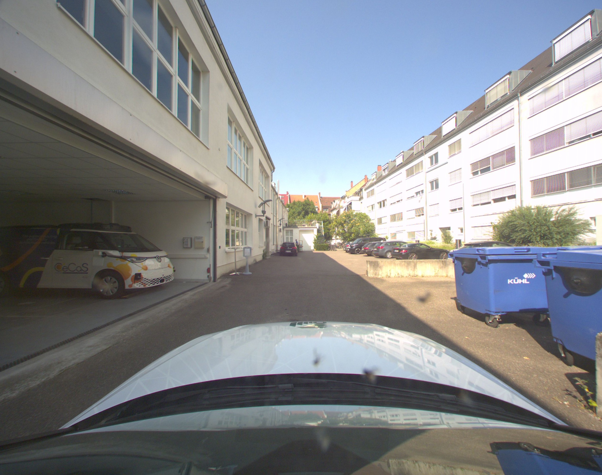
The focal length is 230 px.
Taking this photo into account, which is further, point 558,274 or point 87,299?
point 87,299

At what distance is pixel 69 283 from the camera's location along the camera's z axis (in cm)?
589

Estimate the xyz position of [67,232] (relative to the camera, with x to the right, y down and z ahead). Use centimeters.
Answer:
(-659, -11, 626)

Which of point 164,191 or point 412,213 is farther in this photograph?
point 412,213

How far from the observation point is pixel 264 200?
18.1m

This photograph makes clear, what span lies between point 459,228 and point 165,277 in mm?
26396

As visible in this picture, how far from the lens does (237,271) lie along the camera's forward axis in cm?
1010

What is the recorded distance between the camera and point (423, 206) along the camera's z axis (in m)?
29.6

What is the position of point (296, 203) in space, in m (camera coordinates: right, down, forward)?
(-2.91, -10.25, 71.24)

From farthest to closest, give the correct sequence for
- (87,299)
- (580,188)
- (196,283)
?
(580,188) → (196,283) → (87,299)

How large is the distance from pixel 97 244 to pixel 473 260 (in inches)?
347

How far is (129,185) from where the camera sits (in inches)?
255

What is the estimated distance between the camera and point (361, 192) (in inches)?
2054

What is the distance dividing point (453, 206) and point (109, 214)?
93.5ft

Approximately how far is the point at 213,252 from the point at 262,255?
9305 mm

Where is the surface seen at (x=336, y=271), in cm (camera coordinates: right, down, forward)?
(145, 163, 1047)

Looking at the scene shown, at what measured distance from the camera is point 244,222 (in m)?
14.4

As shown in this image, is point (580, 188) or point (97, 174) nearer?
point (97, 174)

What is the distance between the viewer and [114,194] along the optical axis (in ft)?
24.8

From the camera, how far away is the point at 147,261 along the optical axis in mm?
6438

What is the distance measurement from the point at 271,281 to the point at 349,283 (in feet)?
9.04

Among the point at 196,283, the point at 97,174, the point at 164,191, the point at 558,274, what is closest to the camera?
the point at 558,274

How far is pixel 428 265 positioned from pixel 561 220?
9.14 metres
